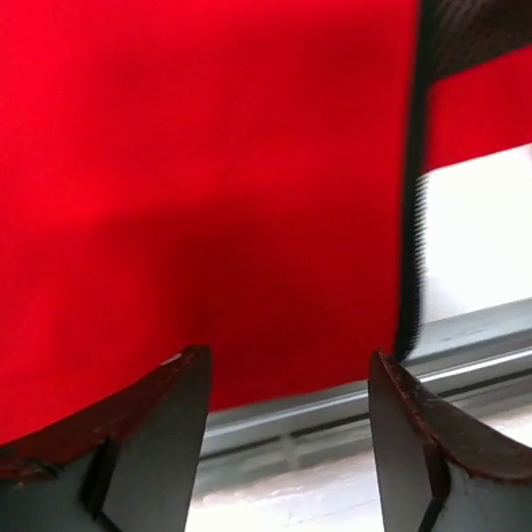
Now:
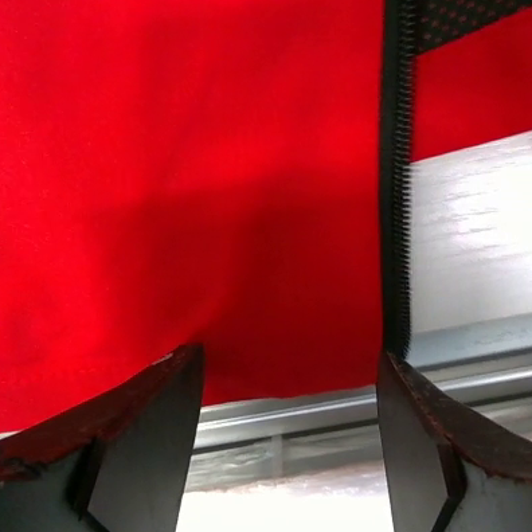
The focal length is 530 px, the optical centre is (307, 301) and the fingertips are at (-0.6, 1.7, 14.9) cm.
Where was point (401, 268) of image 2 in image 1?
[413, 266]
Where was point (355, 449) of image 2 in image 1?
[359, 440]
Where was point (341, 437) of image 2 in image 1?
[347, 430]
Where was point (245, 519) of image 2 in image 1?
[255, 519]
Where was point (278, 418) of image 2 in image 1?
[288, 417]
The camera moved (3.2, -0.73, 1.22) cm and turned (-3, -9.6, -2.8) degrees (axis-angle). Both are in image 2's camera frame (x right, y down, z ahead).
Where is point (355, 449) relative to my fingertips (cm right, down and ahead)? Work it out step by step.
In image 1: (359, 440)
Lens distortion: small
Corrected for the turn = (359, 440) rotated by (3, 9.6, 2.8) degrees = (443, 419)
Shift in x = 443 - 355 = 88 px
Pixels from centre = 443 - 307 = 136 px
Depth = (focal length × move right - pixels from centre × move ahead) / shift = (530 × 3.2 - 136 × 1.22) / 88 = (1696 - 165.92) / 88 = 1530.08 / 88 = 17.4 cm
Right of the camera = (x - centre x) × depth / focal length = (355 - 307) × 17.4 / 530 = 1.6 cm
Down from the camera = (y - centre y) × depth / focal length = (449 - 301) × 17.4 / 530 = 4.9 cm
Offset = (right, down, depth) - fingertips = (1.6, 4.9, 17.4) - (-0.6, 1.7, 14.9) = (2.2, 3.2, 2.5) cm
Between the fingers? no
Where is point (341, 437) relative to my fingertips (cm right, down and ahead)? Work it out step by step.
In image 1: (347, 430)
Lens distortion: small
Corrected for the turn = (347, 430) rotated by (3, 9.6, 2.8) degrees = (431, 408)
Shift in x = 431 - 341 = 90 px
Pixels from centre = 431 - 307 = 124 px
Depth = (focal length × move right - pixels from centre × move ahead) / shift = (530 × 3.2 - 124 × 1.22) / 90 = (1696 - 151.28) / 90 = 1544.72 / 90 = 17.2 cm
Right of the camera = (x - centre x) × depth / focal length = (341 - 307) × 17.2 / 530 = 1.1 cm
Down from the camera = (y - centre y) × depth / focal length = (437 - 301) × 17.2 / 530 = 4.4 cm
Offset = (right, down, depth) - fingertips = (1.1, 4.4, 17.2) - (-0.6, 1.7, 14.9) = (1.7, 2.7, 2.3) cm
Between the fingers? no
